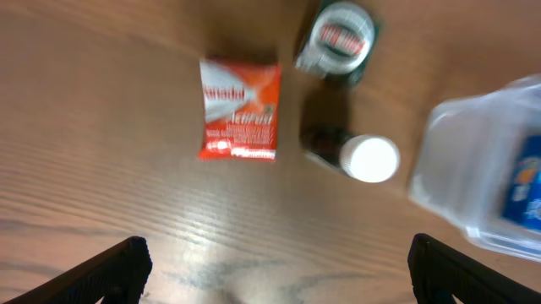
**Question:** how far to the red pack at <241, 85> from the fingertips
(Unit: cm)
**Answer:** 16.5 centimeters

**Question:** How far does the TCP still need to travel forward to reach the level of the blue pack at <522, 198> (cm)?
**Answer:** 16.8 centimeters

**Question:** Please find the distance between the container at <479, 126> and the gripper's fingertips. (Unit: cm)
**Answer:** 21.5 centimeters

